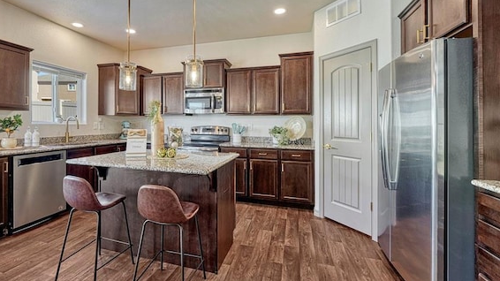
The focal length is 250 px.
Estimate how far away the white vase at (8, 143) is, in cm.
308.4
